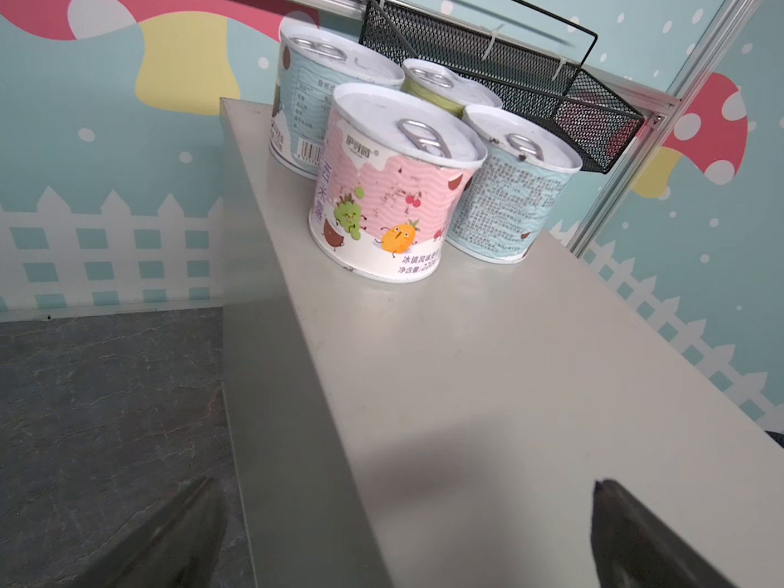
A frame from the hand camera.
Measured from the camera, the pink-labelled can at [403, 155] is 15 cm away.
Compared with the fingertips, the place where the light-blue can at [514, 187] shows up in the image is higher.
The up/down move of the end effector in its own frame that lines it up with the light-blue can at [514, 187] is 4 cm up.
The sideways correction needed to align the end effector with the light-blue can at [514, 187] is 6 cm right.
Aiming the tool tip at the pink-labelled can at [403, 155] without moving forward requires 0 cm right and 7 cm up.
